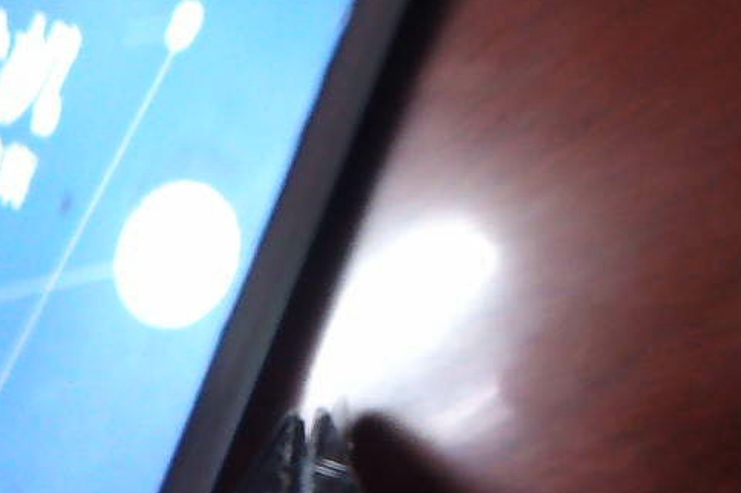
**How much reach is still needed along the approach axis to get level with the blue book? Reply in plain English.**
To be level with the blue book, the gripper must still advance 57 mm.

**What lateral correction lines the TCP up with the blue book? Reply in plain English.**
Centering the tool tip on the blue book calls for a sideways translation of 34 mm left.

**Do the fingers need to come up or go down in the wrist cam's view to aim at the blue book? Reply in plain English.**
To point right at the blue book, the image-frame shift for the gripper is up.

